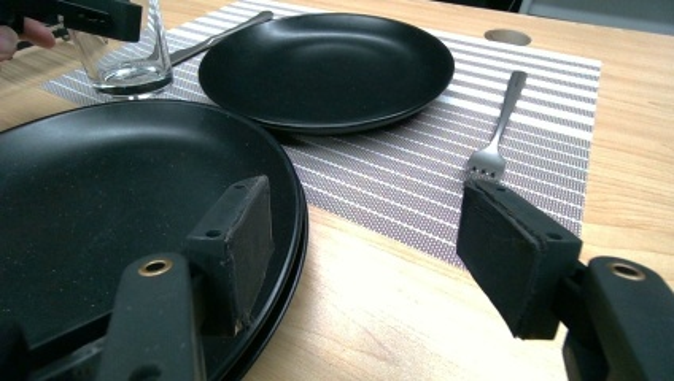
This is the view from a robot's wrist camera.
**How much farther than pixel (x=231, y=73) is pixel (x=170, y=18) from the camera? No need to be exact. Don't use digits.**
Fifteen centimetres.

**Of pixel (x=584, y=59) and pixel (x=158, y=45), which sits deeper in the scene?**
Pixel (x=584, y=59).

**Compute the depth of pixel (x=549, y=65) in camera coordinates. No need to be exact. Don't use digits.**
Thirty-three centimetres.

**Tell me the distance between the camera and pixel (x=18, y=88). No need to be exact. Don't use digits.**
Thirty-two centimetres.

**Can you measure pixel (x=158, y=45) to pixel (x=549, y=65)? No need to be exact. Don't use digits.**
Thirty-five centimetres.

